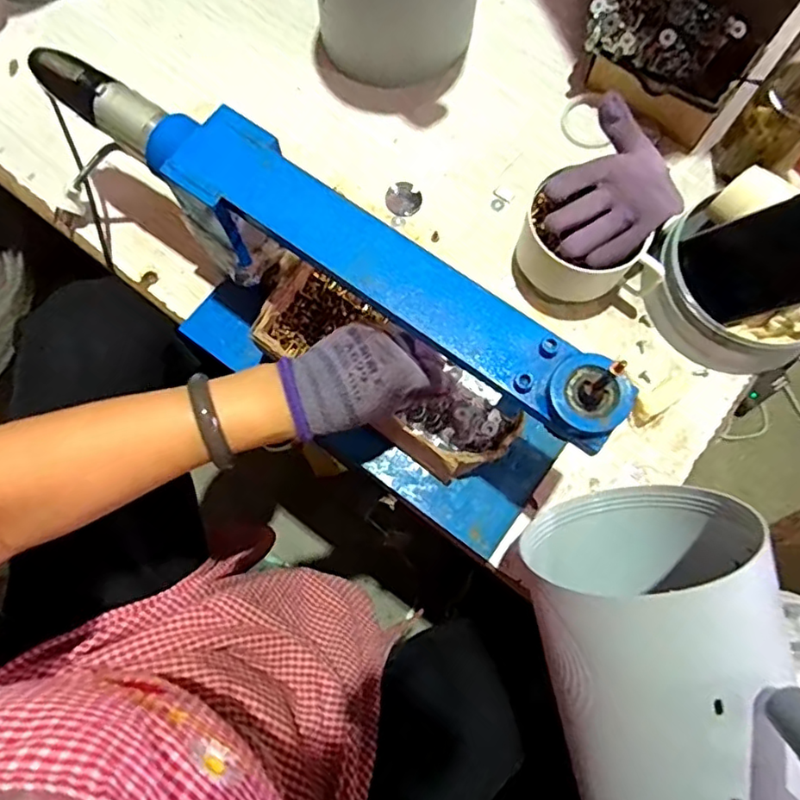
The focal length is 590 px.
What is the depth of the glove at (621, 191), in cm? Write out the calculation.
Endpoints: (601, 97), (680, 213)
True size ≈ 12.2 cm
Apparent size = √((680 - 601)² + (213 - 97)²) = 140 px
Depth = focal length · true size / apparent size = 590 · 12.2 / 140 = 51.4 cm
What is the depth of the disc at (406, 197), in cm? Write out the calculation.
Endpoints: (384, 199), (422, 199)
True size ≈ 3.9 cm
Apparent size = 422 - 384 = 38 px
Depth = focal length · true size / apparent size = 590 · 3.9 / 38 = 60.6 cm
